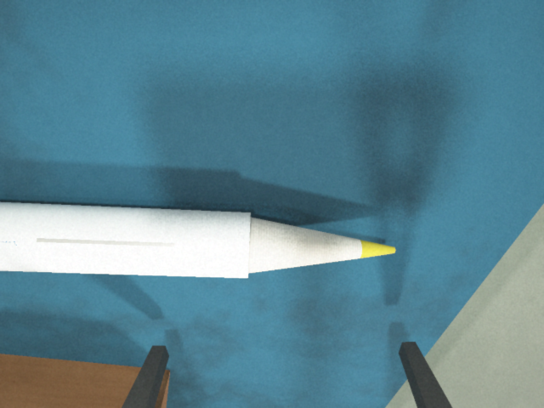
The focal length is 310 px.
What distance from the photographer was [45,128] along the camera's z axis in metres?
0.070

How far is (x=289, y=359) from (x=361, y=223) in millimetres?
71

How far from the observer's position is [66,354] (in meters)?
0.118

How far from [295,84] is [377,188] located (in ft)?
0.113

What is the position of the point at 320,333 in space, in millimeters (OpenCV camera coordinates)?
(18, 48, 116)

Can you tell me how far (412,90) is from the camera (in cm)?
6.8

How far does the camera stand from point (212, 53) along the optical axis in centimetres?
6.3

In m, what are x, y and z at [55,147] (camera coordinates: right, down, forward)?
(-0.050, -0.013, 0.073)

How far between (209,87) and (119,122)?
22mm

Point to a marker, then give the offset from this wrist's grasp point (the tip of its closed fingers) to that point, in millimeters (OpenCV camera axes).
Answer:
(161, 241), offset (-28, -39, -31)

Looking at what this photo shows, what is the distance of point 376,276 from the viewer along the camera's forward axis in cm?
10.0

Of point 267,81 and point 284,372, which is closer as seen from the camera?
point 267,81

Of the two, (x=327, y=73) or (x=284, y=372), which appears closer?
(x=327, y=73)

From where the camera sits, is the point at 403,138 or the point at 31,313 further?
the point at 31,313

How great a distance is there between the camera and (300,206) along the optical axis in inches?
3.30

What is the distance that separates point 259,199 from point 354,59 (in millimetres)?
39

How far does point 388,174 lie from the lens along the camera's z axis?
0.079m

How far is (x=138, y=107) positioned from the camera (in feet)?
0.224
